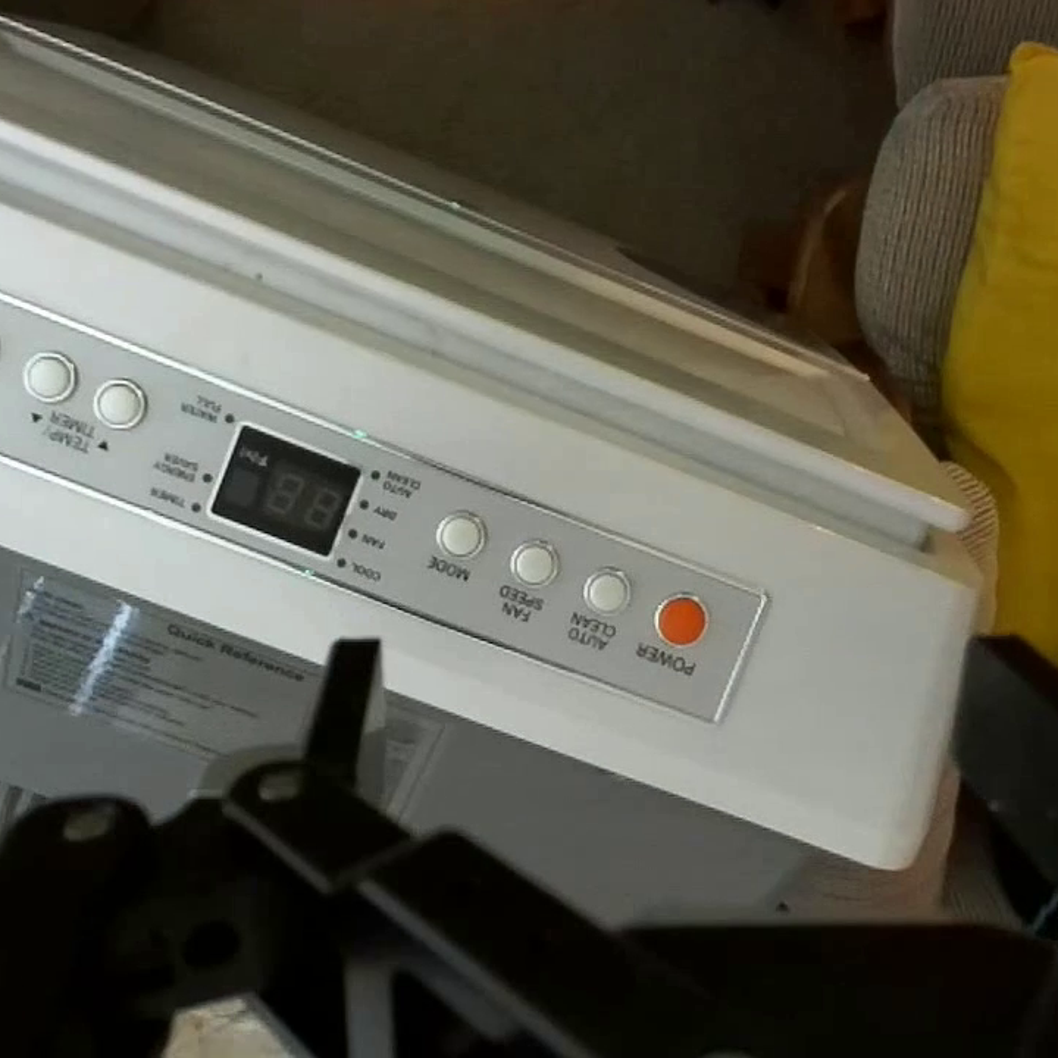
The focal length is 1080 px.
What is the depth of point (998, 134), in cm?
58.8
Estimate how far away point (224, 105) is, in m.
0.486
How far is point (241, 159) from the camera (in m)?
0.423
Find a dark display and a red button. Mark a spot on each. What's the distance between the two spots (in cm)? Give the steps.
Dark display: pixel (288, 487), depth ~ 34.7 cm
Red button: pixel (681, 619), depth ~ 35.8 cm
Offset across the image ~ 13.6 cm
Depth offset = 35.8 - 34.7 = 1.1 cm
Straight-line distance = sqrt(offset across the image**2 + depth offset**2) = sqrt(13.6**2 + 1.1**2) = 13.6 cm
